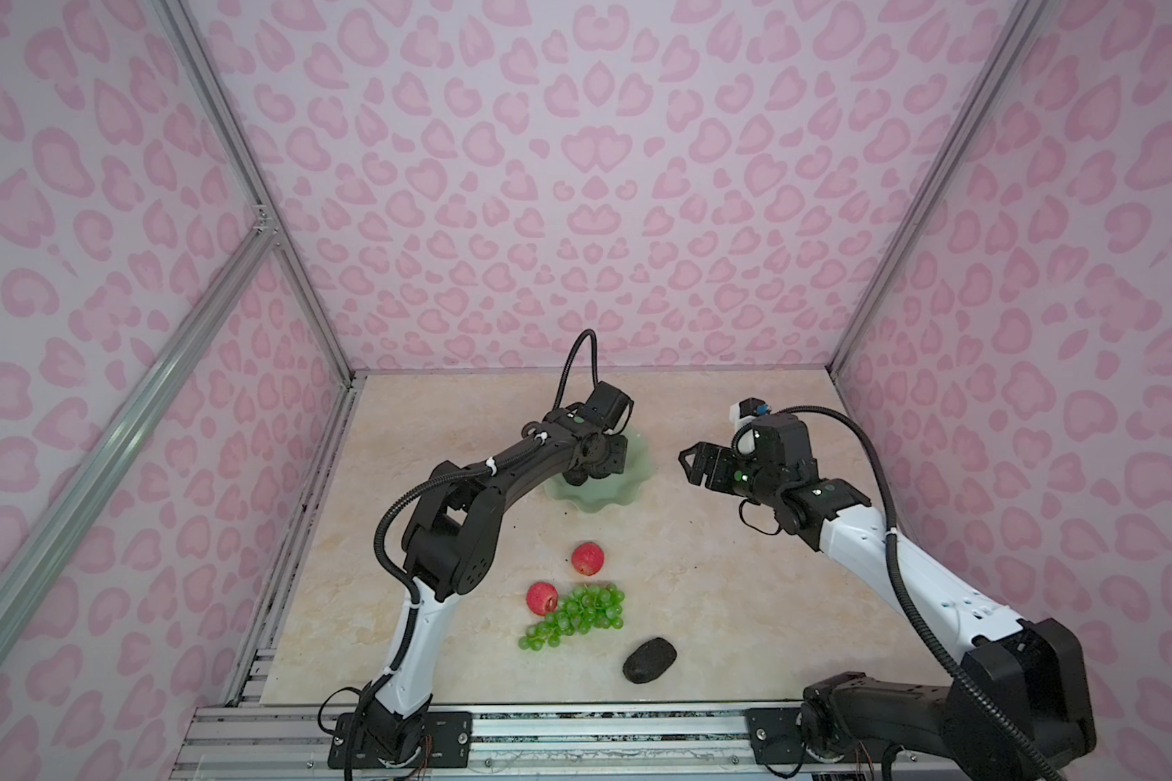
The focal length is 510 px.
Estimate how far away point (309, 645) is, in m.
0.843
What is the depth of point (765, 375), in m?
1.227
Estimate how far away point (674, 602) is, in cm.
88.0
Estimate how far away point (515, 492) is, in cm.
61.9
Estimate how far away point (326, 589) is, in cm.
90.7
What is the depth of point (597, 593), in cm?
82.2
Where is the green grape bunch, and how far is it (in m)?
(583, 608), 0.829 m
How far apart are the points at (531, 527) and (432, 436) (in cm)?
31.4
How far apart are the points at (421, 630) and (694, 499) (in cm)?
59.7
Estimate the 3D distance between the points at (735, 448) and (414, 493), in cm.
45.1
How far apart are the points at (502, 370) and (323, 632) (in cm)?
66.8
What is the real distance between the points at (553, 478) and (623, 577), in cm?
23.0
